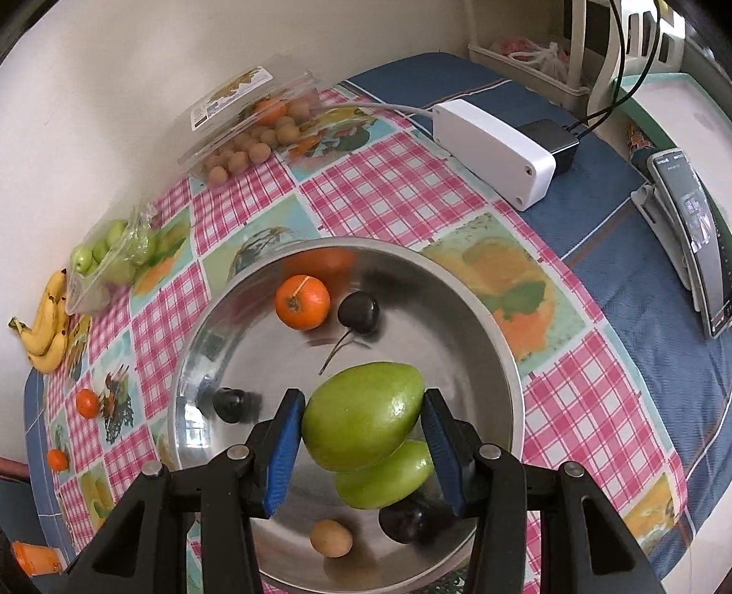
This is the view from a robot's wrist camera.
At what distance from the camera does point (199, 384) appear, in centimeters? 19.3 cm.
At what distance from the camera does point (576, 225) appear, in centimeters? 19.2 cm.
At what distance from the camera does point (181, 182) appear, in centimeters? 35.8 cm.
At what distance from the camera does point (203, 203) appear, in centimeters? 31.6 cm.
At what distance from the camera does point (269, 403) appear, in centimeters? 19.4 cm.
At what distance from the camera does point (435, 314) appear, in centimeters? 18.0 cm.
